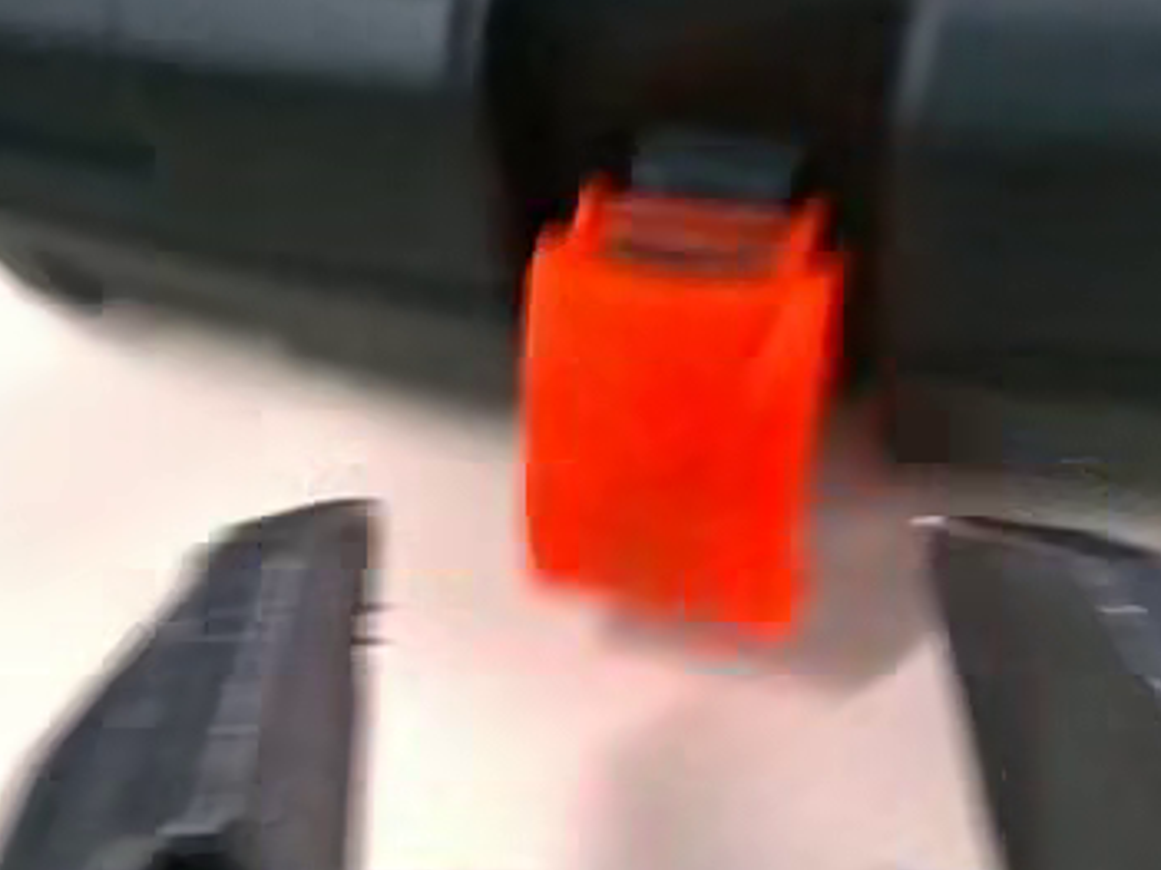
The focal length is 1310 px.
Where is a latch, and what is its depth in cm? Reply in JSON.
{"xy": [679, 401], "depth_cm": 11.2}
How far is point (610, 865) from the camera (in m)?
0.129
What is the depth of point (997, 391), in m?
0.122
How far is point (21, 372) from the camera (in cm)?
18.0
